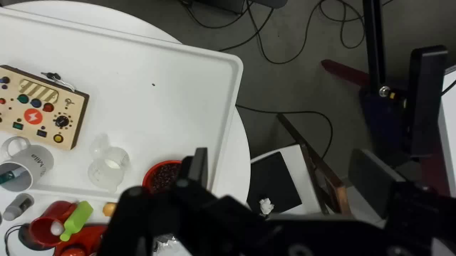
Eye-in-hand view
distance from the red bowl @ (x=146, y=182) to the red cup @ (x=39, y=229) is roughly 27.0 cm
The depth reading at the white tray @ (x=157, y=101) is 65.5 cm.
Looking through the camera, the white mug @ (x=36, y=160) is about 61.6 cm away.
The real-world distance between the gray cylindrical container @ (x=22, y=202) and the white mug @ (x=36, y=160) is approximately 13.3 cm.
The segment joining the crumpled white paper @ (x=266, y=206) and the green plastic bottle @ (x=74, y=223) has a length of 72.1 cm.
